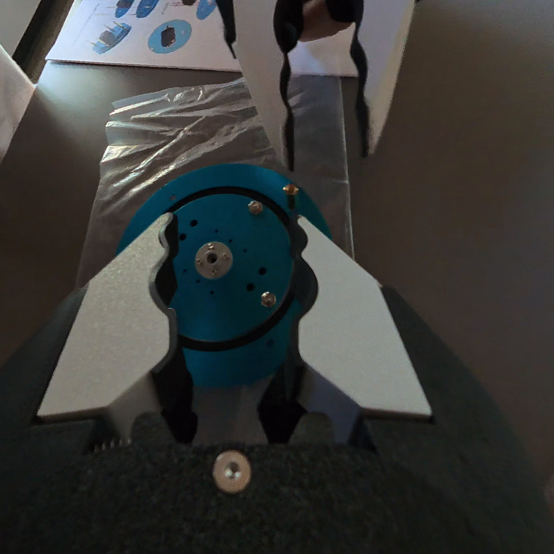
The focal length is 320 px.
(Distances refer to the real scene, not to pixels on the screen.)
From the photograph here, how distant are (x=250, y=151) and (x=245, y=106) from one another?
3.9 cm

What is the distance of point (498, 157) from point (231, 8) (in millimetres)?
163

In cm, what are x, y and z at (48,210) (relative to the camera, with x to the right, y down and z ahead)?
(-17.2, -5.1, 21.7)

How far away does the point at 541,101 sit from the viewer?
0.197 m

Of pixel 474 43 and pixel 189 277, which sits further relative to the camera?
pixel 474 43

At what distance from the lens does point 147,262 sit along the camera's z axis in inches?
3.86

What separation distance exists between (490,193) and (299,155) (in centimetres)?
10.7

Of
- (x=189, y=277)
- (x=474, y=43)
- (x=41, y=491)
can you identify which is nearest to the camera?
(x=41, y=491)

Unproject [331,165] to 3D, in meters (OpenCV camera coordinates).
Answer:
(0.033, -0.071, 0.201)

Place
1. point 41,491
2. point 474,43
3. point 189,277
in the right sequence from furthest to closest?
point 474,43 → point 189,277 → point 41,491

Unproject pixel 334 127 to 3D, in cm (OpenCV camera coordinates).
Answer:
(3.6, -9.9, 20.8)

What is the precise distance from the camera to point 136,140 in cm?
22.4

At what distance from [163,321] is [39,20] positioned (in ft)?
7.516

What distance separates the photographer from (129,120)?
0.759 ft

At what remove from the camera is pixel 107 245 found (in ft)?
0.666

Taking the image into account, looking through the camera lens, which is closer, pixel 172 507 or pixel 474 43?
pixel 172 507

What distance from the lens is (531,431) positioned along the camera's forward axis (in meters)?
0.156

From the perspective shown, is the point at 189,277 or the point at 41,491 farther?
the point at 189,277

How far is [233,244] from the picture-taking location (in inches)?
6.55

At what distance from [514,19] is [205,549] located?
1.017ft

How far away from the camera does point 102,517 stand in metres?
0.045

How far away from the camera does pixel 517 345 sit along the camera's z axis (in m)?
0.166

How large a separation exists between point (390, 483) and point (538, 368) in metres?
0.146
